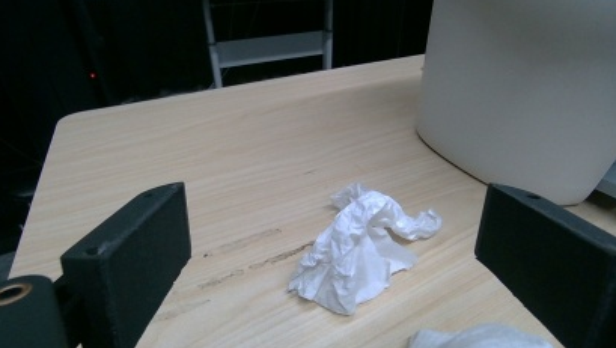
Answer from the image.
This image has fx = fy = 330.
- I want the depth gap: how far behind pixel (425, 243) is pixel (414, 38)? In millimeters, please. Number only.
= 1579
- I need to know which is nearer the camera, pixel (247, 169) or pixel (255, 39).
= pixel (247, 169)
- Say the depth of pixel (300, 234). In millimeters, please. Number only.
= 239
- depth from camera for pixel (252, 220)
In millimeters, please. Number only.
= 251
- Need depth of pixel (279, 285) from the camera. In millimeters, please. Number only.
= 203
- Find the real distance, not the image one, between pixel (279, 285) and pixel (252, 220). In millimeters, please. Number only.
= 64
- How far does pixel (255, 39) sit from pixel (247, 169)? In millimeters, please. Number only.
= 1830
